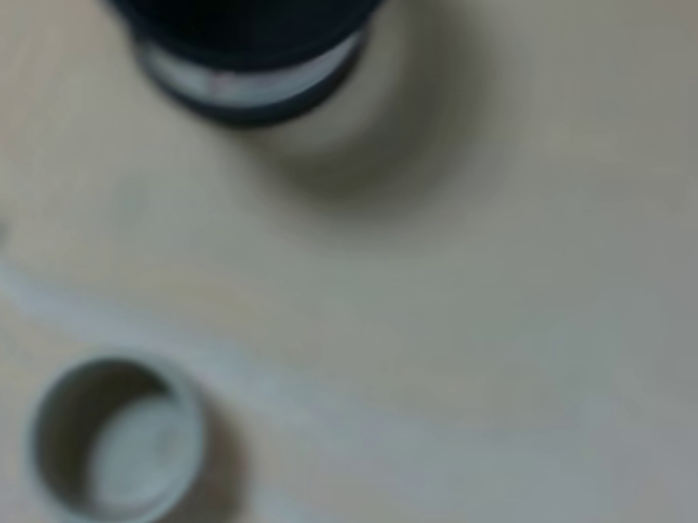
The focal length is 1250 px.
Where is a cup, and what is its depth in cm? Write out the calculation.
Position in the image: (120, 437)
Endpoints: (34, 473), (204, 457)
Apparent span = √((204 − 34)² + (473 − 457)²) = 171 px
True span ≈ 5.5 cm
Distance = focal length × true span / apparent span = 1250 × 5.5 / 171 = 40.2 cm
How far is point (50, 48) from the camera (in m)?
0.42
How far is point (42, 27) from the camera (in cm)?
42.0
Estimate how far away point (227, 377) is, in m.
0.42
